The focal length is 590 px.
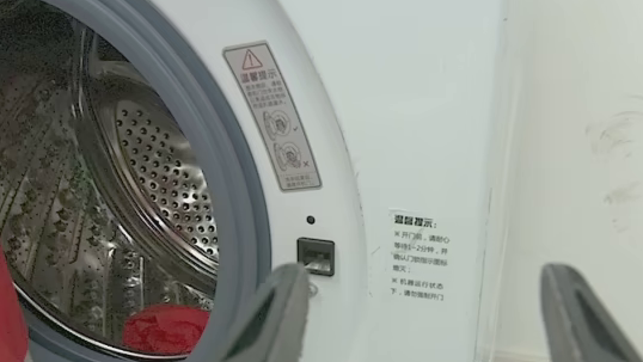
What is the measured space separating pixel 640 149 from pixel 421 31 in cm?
66.8

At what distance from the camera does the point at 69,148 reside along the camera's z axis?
2.690ft

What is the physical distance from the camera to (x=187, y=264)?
2.679ft

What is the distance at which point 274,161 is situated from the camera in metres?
0.343

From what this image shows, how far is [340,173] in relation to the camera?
1.078 ft

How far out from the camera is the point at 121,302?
75.5cm

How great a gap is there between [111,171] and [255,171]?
1.892 ft

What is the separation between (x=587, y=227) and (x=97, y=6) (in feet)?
2.448

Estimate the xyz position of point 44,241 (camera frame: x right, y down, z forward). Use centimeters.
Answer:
(-32.9, 7.6, 75.8)

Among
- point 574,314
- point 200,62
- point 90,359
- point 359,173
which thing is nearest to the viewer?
point 574,314

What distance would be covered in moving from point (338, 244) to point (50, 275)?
1.688ft

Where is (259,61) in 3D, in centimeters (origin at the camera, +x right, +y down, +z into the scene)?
(-3.1, -6.2, 33.0)

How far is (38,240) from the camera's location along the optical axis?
0.753m

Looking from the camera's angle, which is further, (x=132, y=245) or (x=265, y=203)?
(x=132, y=245)

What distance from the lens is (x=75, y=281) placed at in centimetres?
75.9

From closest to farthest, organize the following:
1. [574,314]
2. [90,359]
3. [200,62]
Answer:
[574,314] < [200,62] < [90,359]

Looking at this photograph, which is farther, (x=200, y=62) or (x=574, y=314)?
(x=200, y=62)

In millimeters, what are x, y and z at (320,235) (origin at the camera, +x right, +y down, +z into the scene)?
(0, 32, 346)

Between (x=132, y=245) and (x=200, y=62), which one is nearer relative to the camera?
(x=200, y=62)

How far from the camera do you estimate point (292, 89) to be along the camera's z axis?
0.327 meters

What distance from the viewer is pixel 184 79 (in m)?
0.347

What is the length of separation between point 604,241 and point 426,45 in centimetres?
70.6

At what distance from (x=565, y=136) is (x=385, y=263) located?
0.630m
